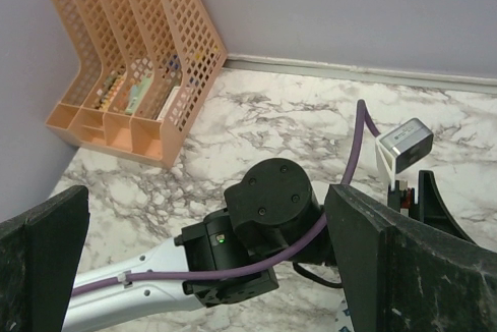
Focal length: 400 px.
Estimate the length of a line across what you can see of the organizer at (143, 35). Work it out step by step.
Real size ≈ 36.0 cm
Edge pixels: (79, 60), (222, 62)
Apparent size = √((222 − 79)² + (62 − 60)²) = 143 px
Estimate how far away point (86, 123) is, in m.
0.92
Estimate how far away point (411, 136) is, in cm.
36.7
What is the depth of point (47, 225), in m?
0.11
